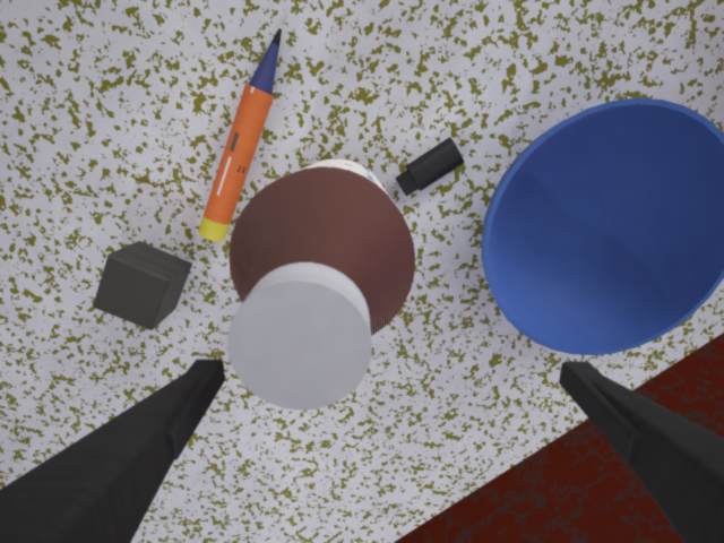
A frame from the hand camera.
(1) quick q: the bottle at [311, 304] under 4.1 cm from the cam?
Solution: no
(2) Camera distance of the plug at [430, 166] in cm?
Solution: ~25.5 cm
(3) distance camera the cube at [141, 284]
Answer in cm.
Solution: ~24.7 cm
